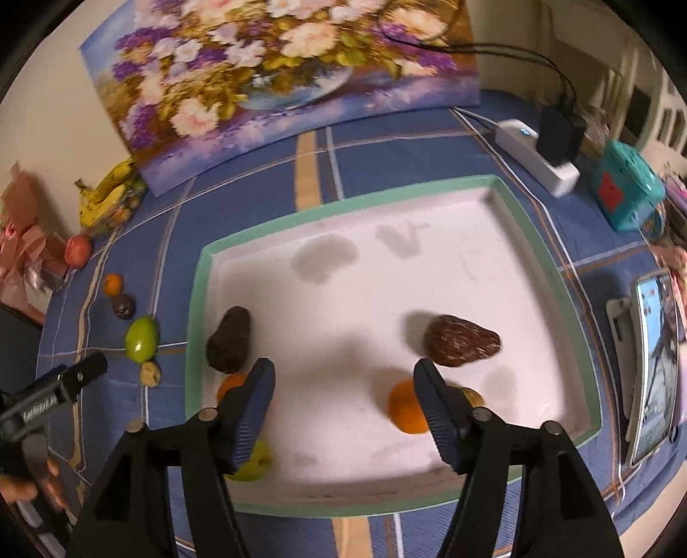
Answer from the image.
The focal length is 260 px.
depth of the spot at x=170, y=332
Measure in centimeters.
23.2 cm.

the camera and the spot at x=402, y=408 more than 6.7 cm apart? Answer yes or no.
Yes.

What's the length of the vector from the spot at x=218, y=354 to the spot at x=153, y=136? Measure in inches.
15.3 in.

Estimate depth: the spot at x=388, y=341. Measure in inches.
7.2 in.

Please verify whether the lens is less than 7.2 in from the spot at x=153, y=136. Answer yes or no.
No.

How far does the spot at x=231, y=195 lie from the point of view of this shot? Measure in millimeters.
297 mm.

